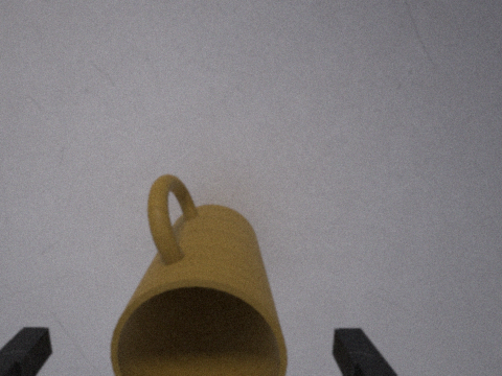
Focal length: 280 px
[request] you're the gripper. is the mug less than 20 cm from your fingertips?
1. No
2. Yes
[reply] 2
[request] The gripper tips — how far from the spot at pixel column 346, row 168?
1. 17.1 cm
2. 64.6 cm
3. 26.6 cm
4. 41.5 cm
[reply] 1
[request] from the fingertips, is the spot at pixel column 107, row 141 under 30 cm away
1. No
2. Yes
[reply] 2
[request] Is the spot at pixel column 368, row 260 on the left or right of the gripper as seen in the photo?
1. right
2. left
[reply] 1
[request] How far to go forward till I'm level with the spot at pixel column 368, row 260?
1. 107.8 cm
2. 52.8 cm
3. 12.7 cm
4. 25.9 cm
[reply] 3
